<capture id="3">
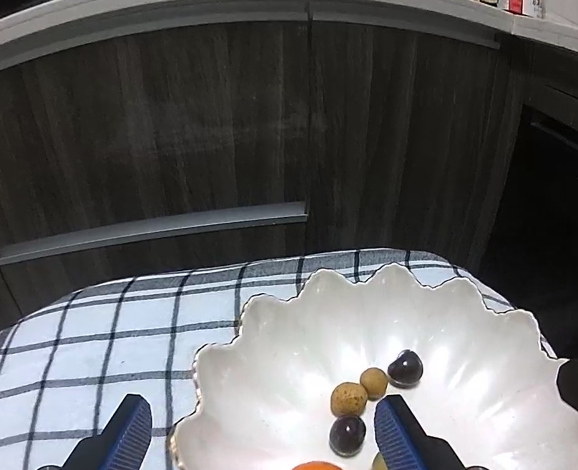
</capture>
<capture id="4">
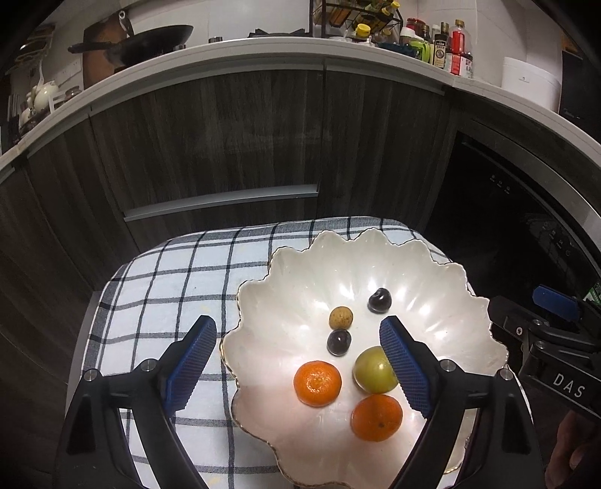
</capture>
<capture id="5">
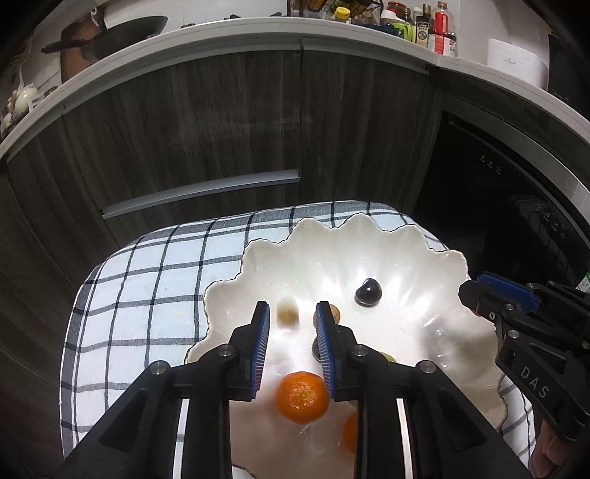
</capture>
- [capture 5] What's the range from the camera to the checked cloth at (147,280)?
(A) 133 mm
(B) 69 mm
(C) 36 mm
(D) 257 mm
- (D) 257 mm
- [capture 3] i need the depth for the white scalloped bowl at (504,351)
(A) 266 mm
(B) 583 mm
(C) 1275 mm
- (A) 266 mm
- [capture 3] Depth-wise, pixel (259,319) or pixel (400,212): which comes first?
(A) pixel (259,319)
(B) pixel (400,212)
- (A) pixel (259,319)
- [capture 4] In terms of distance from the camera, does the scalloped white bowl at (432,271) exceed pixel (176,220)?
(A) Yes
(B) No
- (B) No
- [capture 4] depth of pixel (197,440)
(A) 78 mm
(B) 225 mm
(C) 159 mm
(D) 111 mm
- (C) 159 mm
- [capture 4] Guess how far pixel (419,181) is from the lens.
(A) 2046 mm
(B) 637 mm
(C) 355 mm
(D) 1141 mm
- (B) 637 mm
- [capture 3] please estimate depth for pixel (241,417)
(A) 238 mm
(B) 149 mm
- (A) 238 mm
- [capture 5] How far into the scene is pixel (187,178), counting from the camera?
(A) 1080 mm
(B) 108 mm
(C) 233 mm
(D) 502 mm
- (D) 502 mm
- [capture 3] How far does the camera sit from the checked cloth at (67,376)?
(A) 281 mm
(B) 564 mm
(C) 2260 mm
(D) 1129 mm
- (A) 281 mm
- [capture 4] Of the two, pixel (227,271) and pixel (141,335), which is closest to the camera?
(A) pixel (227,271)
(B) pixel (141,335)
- (B) pixel (141,335)
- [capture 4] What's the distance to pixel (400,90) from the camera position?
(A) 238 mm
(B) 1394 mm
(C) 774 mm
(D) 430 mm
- (D) 430 mm
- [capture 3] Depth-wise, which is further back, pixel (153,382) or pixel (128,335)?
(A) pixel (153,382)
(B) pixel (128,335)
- (B) pixel (128,335)
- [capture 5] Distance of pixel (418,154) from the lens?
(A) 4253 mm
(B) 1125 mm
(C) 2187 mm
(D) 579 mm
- (D) 579 mm
